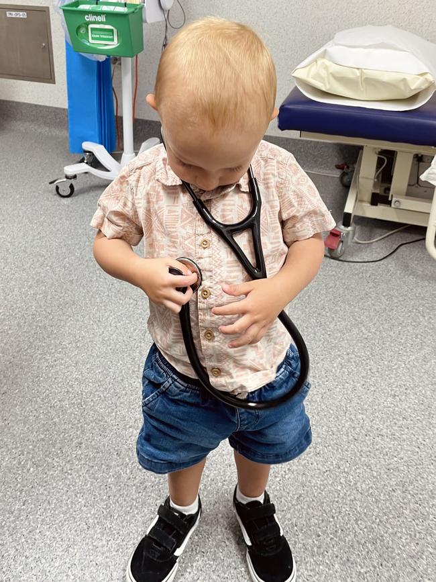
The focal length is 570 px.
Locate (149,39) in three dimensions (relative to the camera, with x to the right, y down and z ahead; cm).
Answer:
(-32, -116, 263)

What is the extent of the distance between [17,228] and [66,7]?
2.75 ft

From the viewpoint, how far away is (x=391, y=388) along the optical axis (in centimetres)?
138

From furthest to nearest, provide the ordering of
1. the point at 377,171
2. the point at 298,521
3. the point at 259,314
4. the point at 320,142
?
the point at 320,142 → the point at 377,171 → the point at 298,521 → the point at 259,314

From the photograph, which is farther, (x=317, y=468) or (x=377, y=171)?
(x=377, y=171)

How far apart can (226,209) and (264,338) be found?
0.62 ft

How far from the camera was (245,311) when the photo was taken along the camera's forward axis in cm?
65

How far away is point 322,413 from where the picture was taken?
51.1 inches

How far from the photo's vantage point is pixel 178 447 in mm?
831

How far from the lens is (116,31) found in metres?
2.12

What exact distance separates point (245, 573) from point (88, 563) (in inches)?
10.7

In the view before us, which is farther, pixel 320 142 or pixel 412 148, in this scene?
pixel 320 142

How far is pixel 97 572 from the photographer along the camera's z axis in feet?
3.18

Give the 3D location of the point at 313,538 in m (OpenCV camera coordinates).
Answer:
(0.17, 0.45, 1.04)

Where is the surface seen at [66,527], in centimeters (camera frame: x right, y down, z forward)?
(-28, 43, 104)

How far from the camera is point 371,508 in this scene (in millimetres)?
1091

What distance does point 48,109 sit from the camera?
303cm

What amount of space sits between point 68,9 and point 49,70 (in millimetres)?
822

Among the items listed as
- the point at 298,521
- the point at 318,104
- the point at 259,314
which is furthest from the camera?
the point at 318,104

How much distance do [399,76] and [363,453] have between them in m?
1.12

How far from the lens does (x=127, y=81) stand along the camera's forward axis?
2303 mm

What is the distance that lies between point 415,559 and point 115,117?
7.79 feet
